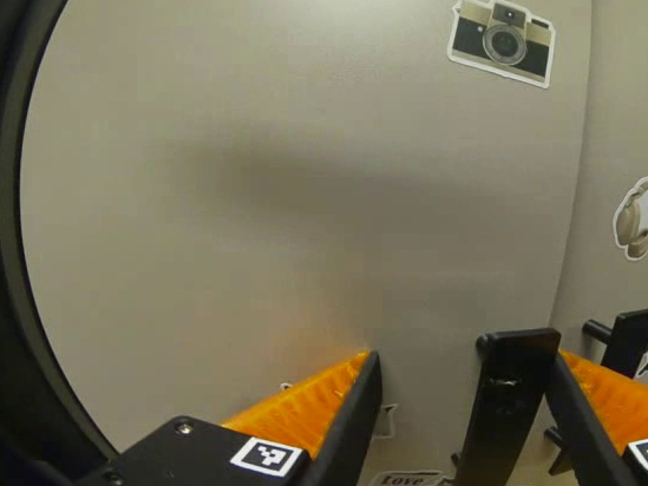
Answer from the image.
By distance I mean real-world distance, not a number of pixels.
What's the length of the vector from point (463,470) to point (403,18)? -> Roughly 21.6cm.
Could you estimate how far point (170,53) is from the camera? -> It's about 10.7cm away.
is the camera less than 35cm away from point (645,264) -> yep
